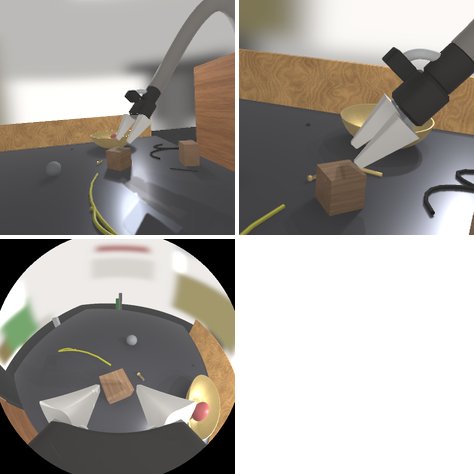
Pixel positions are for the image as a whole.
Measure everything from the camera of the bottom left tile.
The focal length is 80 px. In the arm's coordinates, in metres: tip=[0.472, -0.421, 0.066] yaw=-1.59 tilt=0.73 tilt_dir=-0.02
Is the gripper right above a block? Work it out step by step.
Block: pixel (116, 385)
Where the gripper would land if lowered vertically: (117, 392)
Gap right in the picture ≈ -0.003 m
Gap up in the picture ≈ 0.013 m
Picture right, in the arm's axes = (cos(yaw), sin(yaw)) = (cos(-1.59), sin(-1.59)) = (-0.019, -1.000)
Picture up, in the arm's axes = (-sin(yaw), cos(yaw)) = (1.000, -0.019)
Move = gap right × picture right + gap up × picture up = -0.003 × (-0.019, -1.000) + 0.013 × (1.000, -0.019) = (0.013, 0.003) m
New position = tip + move = (0.472, -0.421) + (0.013, 0.003) = (0.485, -0.418) m
Length of the move = √(0.013² + 0.003²) = 0.013 m
Lined up (within 0.02 m)? 0.013 < 0.02, so yes
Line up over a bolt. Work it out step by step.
Bolt: pixel (140, 376)
Where the gripper would land if lowered vertically: (117, 392)
Gap right in the picture ≈ 0.061 m
Gap up in the picture ≈ 0.055 m
Picture right, in the arm's axes = (cos(yaw), sin(yaw)) = (cos(-1.59), sin(-1.59)) = (-0.019, -1.000)
Picture up, in the arm's axes = (-sin(yaw), cos(yaw)) = (1.000, -0.019)
Move = gap right × picture right + gap up × picture up = 0.061 × (-0.019, -1.000) + 0.055 × (1.000, -0.019) = (0.054, -0.062) m
New position = tip + move = (0.472, -0.421) + (0.054, -0.062) = (0.526, -0.483) m
Length of the move = √(0.054² + (-0.062)²) = 0.082 m
Already lined up (within 0.02 m)? 0.082 ≥ 0.02, so no
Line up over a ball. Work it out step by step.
Ball: pixel (131, 340)
Where the gripper would land if lowered vertically: (117, 392)
Gap right in the picture ≈ 0.048 m
Gap up in the picture ≈ 0.180 m
Picture right, in the arm's axes = (cos(yaw), sin(yaw)) = (cos(-1.59), sin(-1.59)) = (-0.019, -1.000)
Picture up, in the arm's axes = (-sin(yaw), cos(yaw)) = (1.000, -0.019)
Move = gap right × picture right + gap up × picture up = 0.048 × (-0.019, -1.000) + 0.180 × (1.000, -0.019) = (0.179, -0.051) m
New position = tip + move = (0.472, -0.421) + (0.179, -0.051) = (0.651, -0.472) m
Length of the move = √(0.179² + (-0.051)²) = 0.186 m
Already lined up (within 0.02 m)? 0.186 ≥ 0.02, so no
